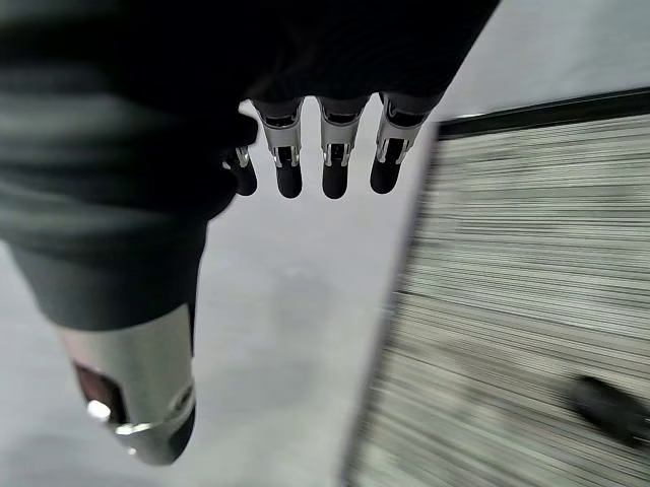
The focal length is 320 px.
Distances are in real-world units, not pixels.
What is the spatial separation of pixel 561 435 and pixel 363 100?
66.7 cm

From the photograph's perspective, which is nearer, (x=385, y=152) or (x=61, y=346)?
(x=385, y=152)

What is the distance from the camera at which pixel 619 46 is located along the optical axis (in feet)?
1.666

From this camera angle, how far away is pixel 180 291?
0.097 meters

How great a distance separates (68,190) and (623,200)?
31.42 inches

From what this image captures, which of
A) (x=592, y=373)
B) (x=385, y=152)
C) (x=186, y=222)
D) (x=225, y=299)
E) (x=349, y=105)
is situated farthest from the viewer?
(x=592, y=373)

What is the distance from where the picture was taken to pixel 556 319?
1.894 ft

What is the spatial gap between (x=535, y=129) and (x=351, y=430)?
74.7 centimetres

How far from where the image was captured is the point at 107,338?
0.092 metres

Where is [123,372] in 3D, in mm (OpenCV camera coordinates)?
(-57, 36, 102)

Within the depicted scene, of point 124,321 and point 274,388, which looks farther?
point 274,388

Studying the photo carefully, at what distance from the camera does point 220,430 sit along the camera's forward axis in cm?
41.0

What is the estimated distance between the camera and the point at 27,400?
0.266m

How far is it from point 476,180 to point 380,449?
63.8 centimetres

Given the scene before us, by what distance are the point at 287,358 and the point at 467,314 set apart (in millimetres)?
410

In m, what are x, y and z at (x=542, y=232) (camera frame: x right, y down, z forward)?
(0.464, -0.047, 0.637)

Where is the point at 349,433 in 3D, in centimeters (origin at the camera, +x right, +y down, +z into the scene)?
(8.6, 34.9, 64.0)

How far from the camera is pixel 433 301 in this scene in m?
0.724

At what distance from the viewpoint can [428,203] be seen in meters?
0.786

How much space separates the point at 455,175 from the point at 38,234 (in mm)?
859

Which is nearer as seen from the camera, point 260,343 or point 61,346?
point 61,346

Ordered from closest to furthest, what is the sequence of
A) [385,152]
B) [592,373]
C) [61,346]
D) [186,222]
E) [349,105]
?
[186,222], [349,105], [385,152], [61,346], [592,373]

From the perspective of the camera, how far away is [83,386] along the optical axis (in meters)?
0.107
